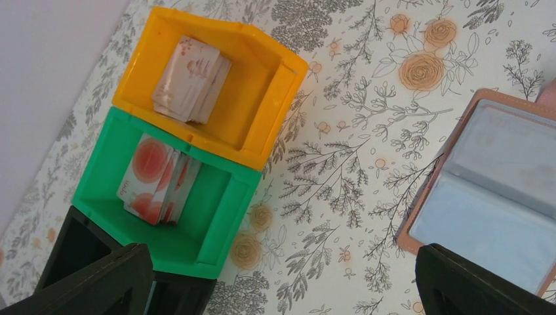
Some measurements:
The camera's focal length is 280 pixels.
I'm curious how wide the orange bin is. (Unit: m) Digits only.
0.120
Could you estimate how far the orange bin is from the camera (m)? Digits only.
0.334
